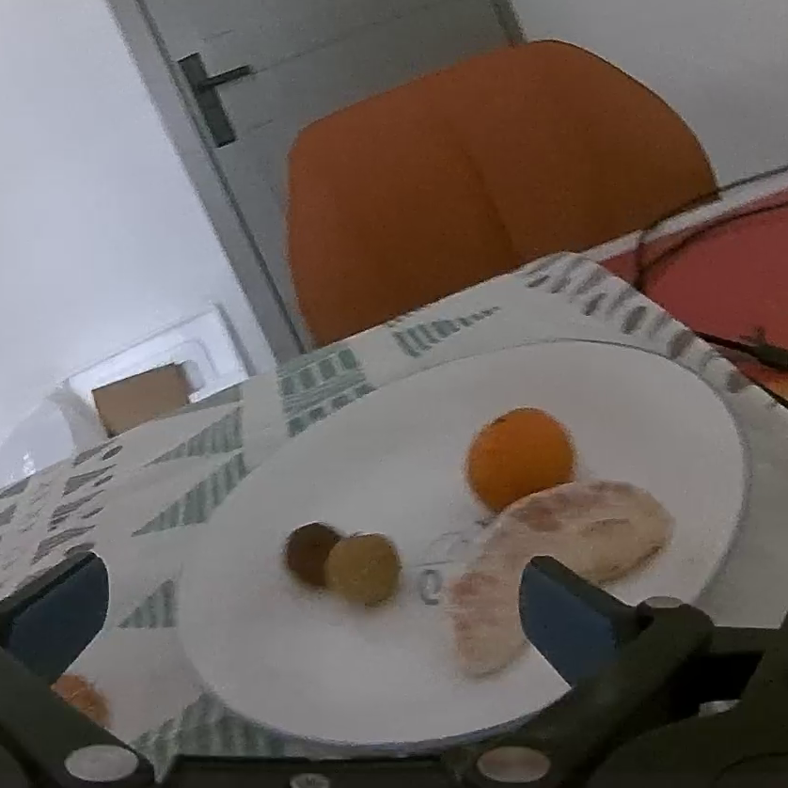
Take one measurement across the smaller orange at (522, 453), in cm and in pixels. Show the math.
Real span ≈ 4.2 cm
Edge pixels: (467, 478), (567, 434)
Span in the image = √((567 - 467)² + (478 - 434)²) = 109 px
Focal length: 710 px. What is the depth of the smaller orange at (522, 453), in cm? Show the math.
Distance = focal length · real span / span in the image = 710 · 4.2 / 109 = 27.4 cm
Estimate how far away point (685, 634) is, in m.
0.077
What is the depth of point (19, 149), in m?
1.580
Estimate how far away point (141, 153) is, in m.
1.607
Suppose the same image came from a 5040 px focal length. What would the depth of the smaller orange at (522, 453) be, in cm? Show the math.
Distance = focal length · real span / span in the image = 5040 · 4.2 / 109 = 194.2 cm
